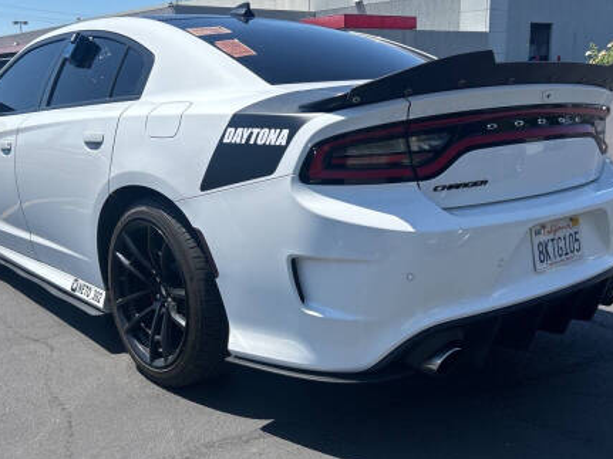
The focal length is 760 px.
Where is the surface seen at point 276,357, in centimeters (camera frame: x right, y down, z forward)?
(-11, 48, 280)

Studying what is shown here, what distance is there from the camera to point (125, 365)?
12.1 ft

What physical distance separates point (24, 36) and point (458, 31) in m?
35.2

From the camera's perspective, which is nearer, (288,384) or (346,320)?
(346,320)

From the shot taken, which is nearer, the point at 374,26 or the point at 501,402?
the point at 501,402

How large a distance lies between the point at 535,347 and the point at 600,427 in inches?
35.1

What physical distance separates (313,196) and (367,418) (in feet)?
3.51

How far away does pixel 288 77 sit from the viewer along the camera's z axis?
10.6 ft

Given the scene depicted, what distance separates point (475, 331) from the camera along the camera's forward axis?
2.77 metres

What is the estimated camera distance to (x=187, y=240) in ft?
9.95

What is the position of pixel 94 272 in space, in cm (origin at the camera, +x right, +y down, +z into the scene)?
(-106, 21, 374)

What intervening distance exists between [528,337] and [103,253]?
6.54 feet

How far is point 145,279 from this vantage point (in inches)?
133

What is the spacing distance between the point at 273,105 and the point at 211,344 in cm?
102

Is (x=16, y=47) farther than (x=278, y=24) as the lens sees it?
Yes

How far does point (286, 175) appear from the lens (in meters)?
2.63

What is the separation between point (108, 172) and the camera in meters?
3.42

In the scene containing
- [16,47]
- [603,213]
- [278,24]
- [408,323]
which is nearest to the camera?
[408,323]

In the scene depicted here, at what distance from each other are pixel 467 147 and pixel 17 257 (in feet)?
9.72

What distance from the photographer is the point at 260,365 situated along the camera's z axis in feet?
9.40

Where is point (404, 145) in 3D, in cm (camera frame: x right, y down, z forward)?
(34, -29, 264)

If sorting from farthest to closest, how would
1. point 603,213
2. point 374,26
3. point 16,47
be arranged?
point 16,47, point 374,26, point 603,213

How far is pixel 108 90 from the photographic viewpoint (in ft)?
12.2
